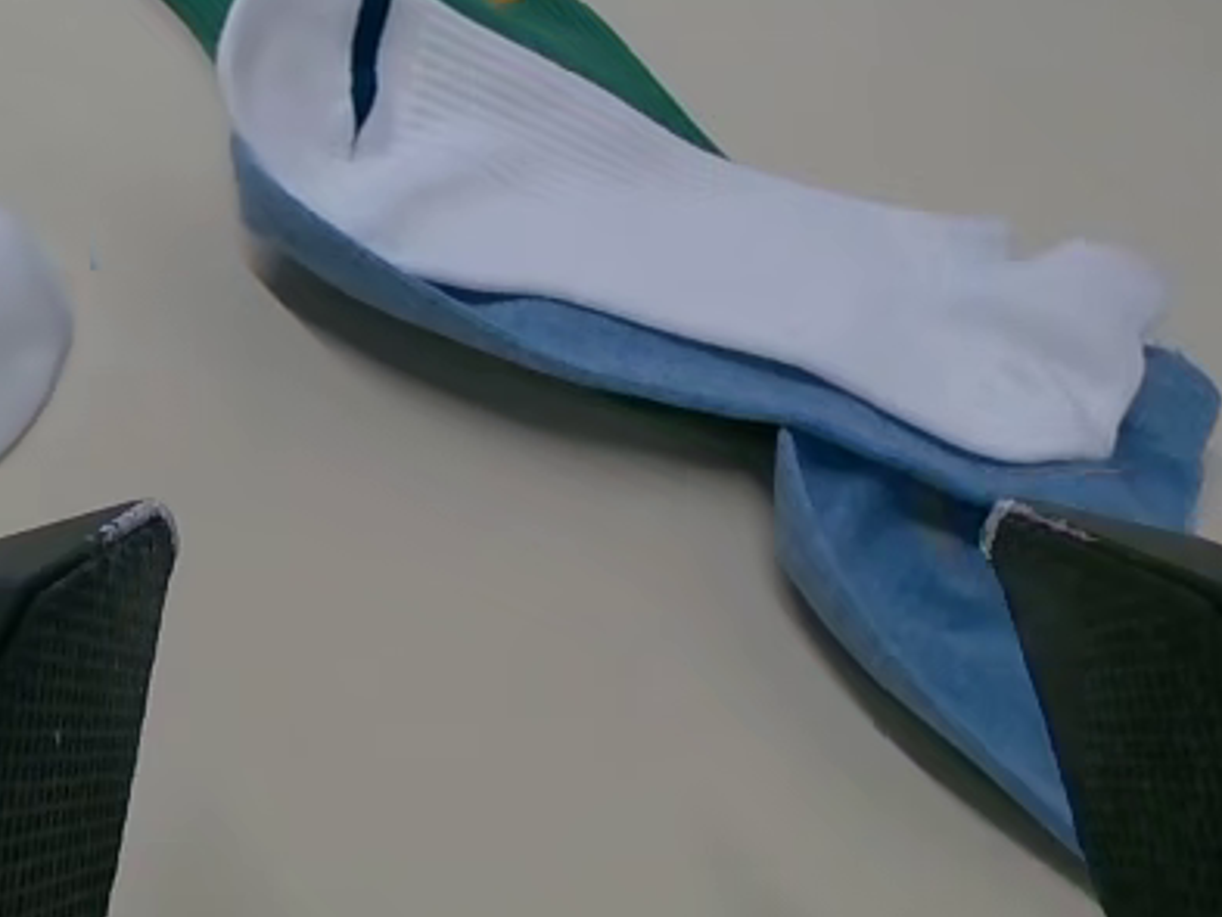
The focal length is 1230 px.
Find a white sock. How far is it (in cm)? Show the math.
Location: (499, 172)
Opposite edges: (220, 60), (1130, 396)
Span in pixels = sqrt((1130 - 220)^2 + (396 - 60)^2) = 970 px
True span: about 21.0 cm
Distance from the camera = focal length * true span / span in pixels = 1230 * 21.0 / 970 = 26.6 cm
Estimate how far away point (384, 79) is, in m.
0.292
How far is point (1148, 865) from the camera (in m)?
0.080
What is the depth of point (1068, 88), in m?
0.438
